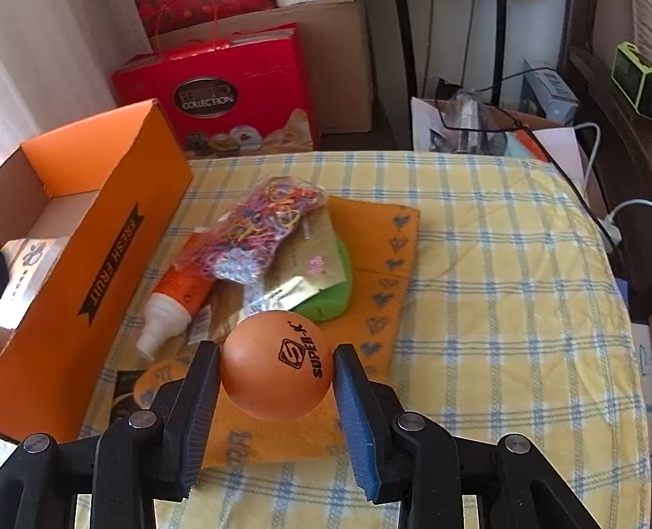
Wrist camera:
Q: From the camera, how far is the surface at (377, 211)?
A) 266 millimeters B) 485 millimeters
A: A)
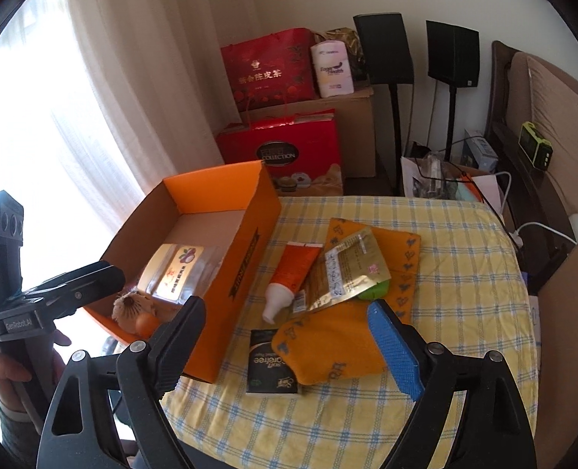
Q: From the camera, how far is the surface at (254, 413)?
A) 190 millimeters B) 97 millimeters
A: A)
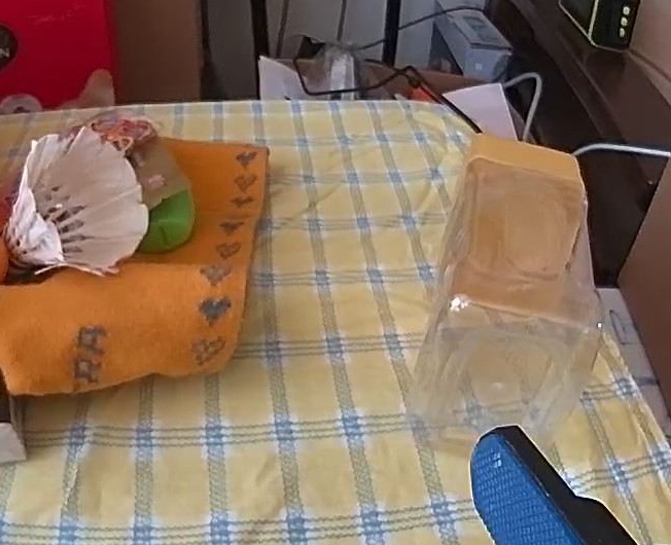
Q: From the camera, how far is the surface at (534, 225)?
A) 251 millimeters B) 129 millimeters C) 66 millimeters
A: A)
